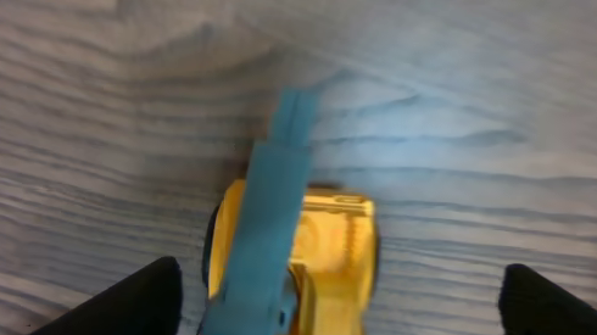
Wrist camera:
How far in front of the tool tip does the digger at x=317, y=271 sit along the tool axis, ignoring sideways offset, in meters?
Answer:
0.015 m
